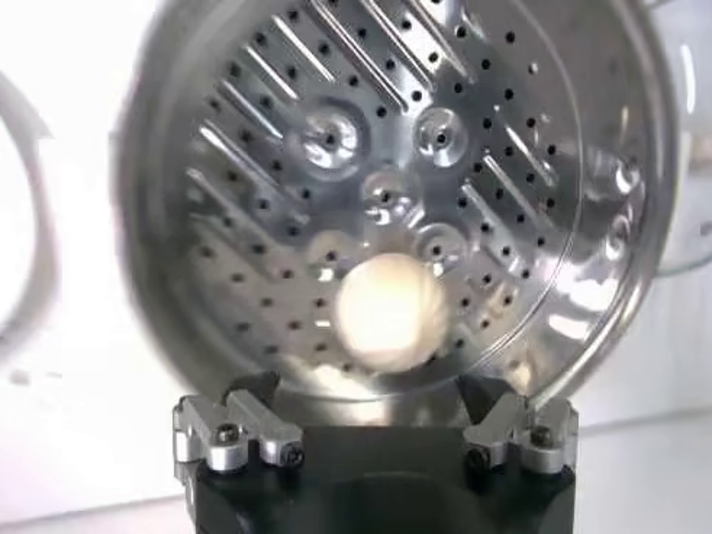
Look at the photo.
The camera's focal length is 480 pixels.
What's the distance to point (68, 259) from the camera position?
44 centimetres
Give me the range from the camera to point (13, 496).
48 centimetres
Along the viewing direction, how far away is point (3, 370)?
45 centimetres
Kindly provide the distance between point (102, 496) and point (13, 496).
8 centimetres
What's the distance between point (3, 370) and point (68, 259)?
13 centimetres
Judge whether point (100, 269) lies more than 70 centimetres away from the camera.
no
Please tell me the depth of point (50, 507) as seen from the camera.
49 centimetres
